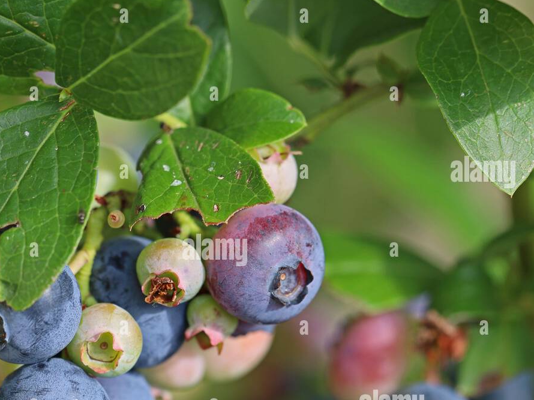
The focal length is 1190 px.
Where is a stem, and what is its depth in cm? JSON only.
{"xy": [90, 252], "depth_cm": 13.6}
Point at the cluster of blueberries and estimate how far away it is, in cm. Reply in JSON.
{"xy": [128, 331], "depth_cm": 13.2}
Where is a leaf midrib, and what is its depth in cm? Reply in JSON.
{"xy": [480, 68], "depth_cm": 13.7}
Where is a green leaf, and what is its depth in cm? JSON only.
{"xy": [14, 194], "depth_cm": 12.9}
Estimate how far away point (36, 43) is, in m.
0.135
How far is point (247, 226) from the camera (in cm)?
13.3
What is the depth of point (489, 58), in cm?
13.8
